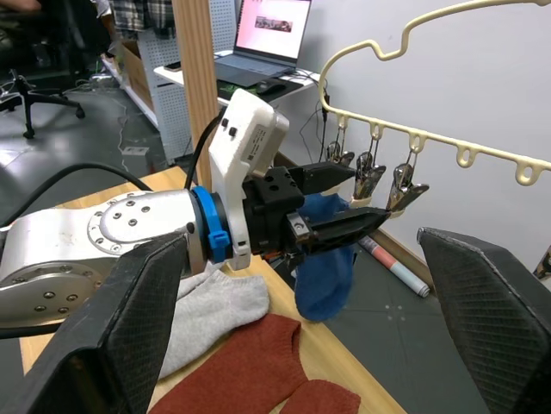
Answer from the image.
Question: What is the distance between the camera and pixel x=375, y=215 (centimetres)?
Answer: 26.3 cm

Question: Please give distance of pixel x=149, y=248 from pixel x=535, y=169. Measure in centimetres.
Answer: 21.5 cm

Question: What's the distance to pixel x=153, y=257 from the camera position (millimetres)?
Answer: 82 mm

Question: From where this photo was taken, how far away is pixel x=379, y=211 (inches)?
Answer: 10.5 in

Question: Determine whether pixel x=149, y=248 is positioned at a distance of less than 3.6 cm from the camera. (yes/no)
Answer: no

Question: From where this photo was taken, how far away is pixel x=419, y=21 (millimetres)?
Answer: 210 mm

